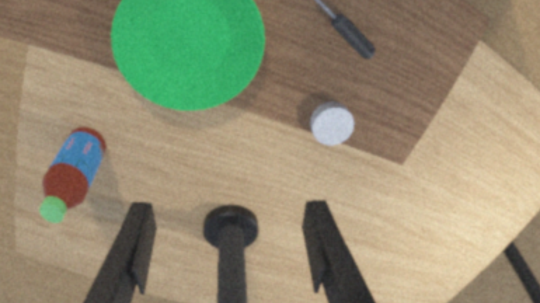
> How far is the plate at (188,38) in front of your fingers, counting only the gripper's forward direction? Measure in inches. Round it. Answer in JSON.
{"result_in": 12}
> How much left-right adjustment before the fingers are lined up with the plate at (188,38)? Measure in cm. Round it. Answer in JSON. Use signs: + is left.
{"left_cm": 5}
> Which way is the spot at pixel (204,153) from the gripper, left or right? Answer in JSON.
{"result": "left"}
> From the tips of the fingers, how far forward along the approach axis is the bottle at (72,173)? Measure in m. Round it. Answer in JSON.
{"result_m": 0.21}
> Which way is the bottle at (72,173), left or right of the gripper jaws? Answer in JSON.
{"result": "left"}
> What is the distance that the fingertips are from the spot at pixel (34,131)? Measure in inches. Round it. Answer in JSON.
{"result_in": 17}
